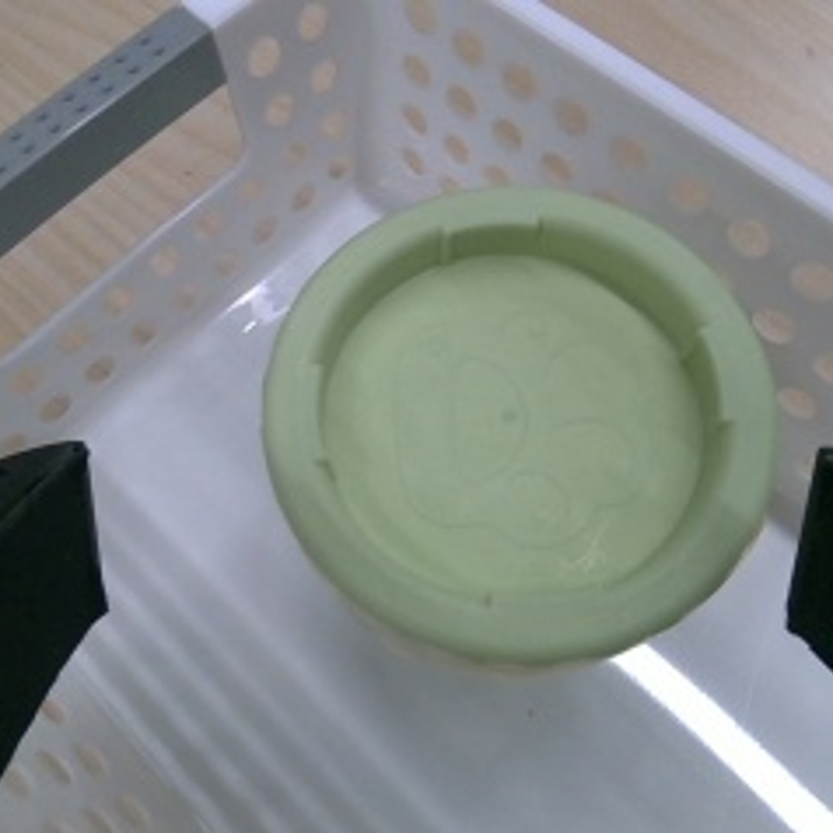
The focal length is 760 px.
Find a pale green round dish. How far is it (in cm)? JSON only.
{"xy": [516, 393], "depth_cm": 12.7}
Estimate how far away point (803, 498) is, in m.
0.18
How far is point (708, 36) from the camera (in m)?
0.24
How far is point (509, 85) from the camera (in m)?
0.16
